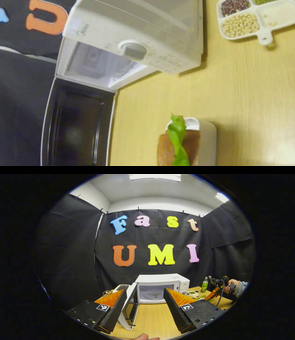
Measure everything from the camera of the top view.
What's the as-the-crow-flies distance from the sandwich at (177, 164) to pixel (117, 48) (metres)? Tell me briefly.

I'd say 0.213 m.

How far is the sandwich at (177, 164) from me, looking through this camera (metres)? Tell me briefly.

It's roughly 0.114 m from the lens.

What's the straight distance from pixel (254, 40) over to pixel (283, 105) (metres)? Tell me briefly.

Estimated: 0.136 m.

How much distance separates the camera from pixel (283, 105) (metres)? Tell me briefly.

Somewhere near 0.157 m.

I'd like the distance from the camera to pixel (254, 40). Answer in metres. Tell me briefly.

I'd say 0.228 m.

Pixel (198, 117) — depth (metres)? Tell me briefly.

Depth: 0.270 m.

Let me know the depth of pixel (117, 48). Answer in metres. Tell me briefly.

About 0.259 m.

